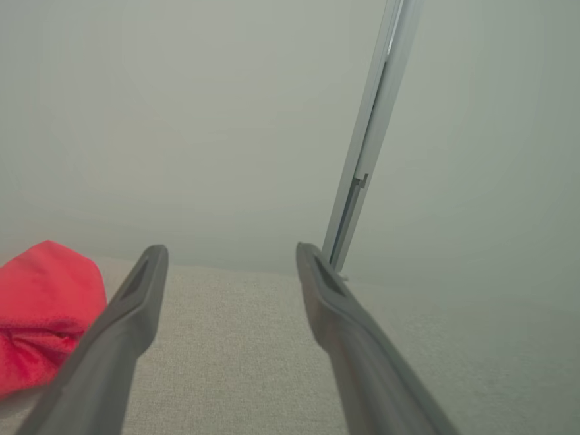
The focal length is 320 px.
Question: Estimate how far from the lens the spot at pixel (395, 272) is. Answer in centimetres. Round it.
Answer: 89 centimetres.

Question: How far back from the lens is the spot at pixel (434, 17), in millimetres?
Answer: 703 millimetres.

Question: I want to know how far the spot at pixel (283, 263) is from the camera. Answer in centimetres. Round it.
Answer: 81 centimetres.

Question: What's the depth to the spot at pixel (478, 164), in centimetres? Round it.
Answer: 83 centimetres.

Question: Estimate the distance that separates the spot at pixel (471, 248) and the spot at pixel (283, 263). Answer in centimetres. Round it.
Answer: 49 centimetres.

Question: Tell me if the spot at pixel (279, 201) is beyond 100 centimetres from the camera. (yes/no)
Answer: No.

